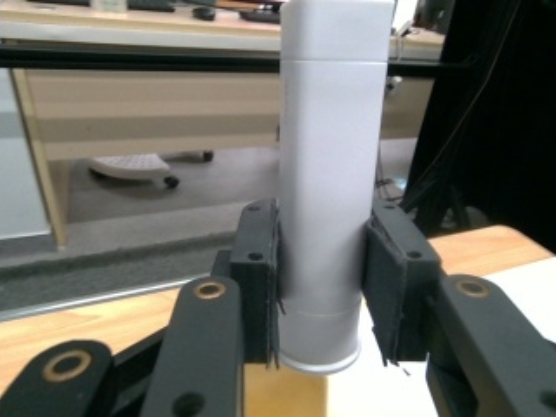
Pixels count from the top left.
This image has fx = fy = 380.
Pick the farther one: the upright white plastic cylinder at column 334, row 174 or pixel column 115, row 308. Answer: Pixel column 115, row 308.
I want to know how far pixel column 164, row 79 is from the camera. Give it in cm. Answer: Approx. 115.9 centimeters.
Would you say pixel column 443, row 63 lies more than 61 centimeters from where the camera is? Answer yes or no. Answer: Yes.
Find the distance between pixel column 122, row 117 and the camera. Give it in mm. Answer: Approx. 1171 millimeters.
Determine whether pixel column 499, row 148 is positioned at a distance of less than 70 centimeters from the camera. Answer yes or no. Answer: No.
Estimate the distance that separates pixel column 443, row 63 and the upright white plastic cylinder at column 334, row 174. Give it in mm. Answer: Approx. 1273 millimeters.
